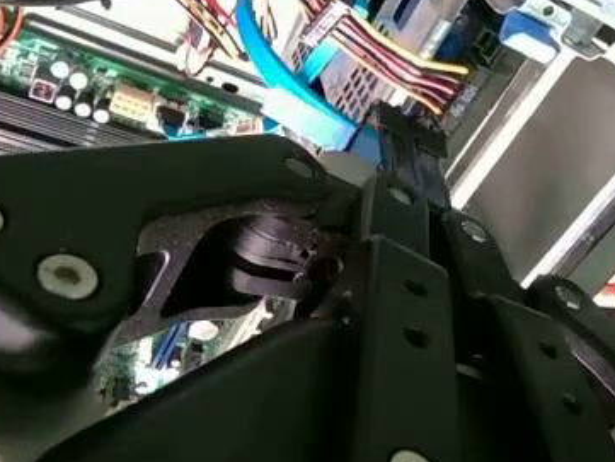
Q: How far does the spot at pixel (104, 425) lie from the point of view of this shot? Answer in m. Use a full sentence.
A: The camera is separated from the spot at pixel (104, 425) by 0.066 metres.
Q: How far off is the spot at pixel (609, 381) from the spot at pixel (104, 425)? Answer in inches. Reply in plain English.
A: Straight-line distance, the spot at pixel (104, 425) to the spot at pixel (609, 381): 3.1 inches.
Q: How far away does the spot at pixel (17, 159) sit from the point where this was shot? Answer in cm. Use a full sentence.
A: The spot at pixel (17, 159) has a depth from the camera of 8.4 centimetres.
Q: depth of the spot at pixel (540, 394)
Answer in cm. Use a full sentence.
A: The distance from the camera to the spot at pixel (540, 394) is 8.4 centimetres.
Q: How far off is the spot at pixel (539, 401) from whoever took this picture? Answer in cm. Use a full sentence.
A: In camera coordinates, the spot at pixel (539, 401) has a depth of 8.3 centimetres.
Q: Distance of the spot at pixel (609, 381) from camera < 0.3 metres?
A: Yes.
